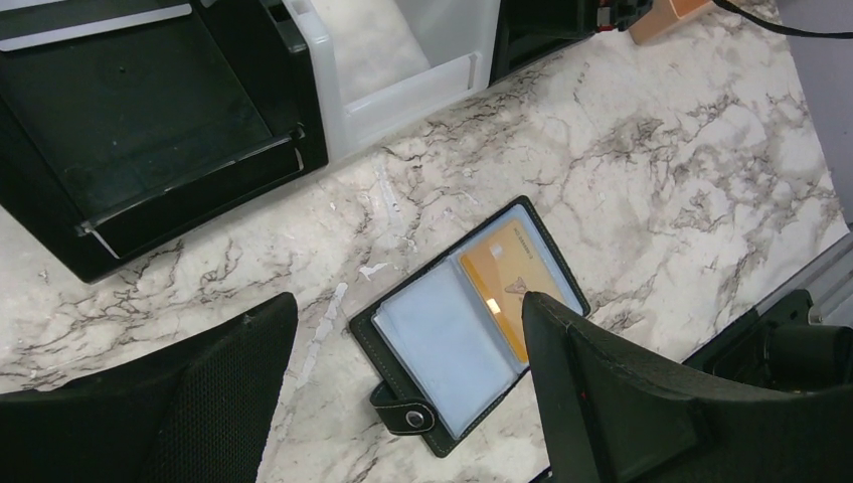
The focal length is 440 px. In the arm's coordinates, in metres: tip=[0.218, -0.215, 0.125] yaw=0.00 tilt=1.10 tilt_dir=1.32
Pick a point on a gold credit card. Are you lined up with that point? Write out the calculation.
Gold credit card: pixel (505, 267)
Going straight down, the gripper lands at: (329, 308)
Error right in the picture ~ 0.116 m
Error up in the picture ~ 0.028 m
Picture right, in the arm's axes = (cos(yaw), sin(yaw)) = (cos(0.00), sin(0.00)) = (1.000, 0.000)
Picture up, in the arm's axes = (-sin(yaw), cos(yaw)) = (0.000, 1.000)
Move = error right * picture right + error up * picture up = 0.116 * (1.000, 0.000) + 0.028 * (0.000, 1.000) = (0.116, 0.028) m
Goal = tip + move = (0.218, -0.215) + (0.116, 0.028) = (0.334, -0.187) m
Distance to move = sqrt(0.116**2 + 0.028**2) = 0.119 m
Lined up (within 0.02 m)? 0.119 >= 0.02, so no
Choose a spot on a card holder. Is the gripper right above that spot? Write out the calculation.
Card holder: pixel (437, 346)
Going straight down, the gripper lands at: (329, 308)
Error right in the picture ~ 0.063 m
Error up in the picture ~ -0.023 m
Picture right, in the arm's axes = (cos(yaw), sin(yaw)) = (cos(0.00), sin(0.00)) = (1.000, 0.000)
Picture up, in the arm's axes = (-sin(yaw), cos(yaw)) = (0.000, 1.000)
Move = error right * picture right + error up * picture up = 0.063 * (1.000, 0.000) + (-0.023) * (0.000, 1.000) = (0.063, -0.023) m
Goal = tip + move = (0.218, -0.215) + (0.063, -0.023) = (0.281, -0.238) m
Distance to move = sqrt(0.063**2 + (-0.023)**2) = 0.067 m
Lined up (within 0.02 m)? 0.067 >= 0.02, so no
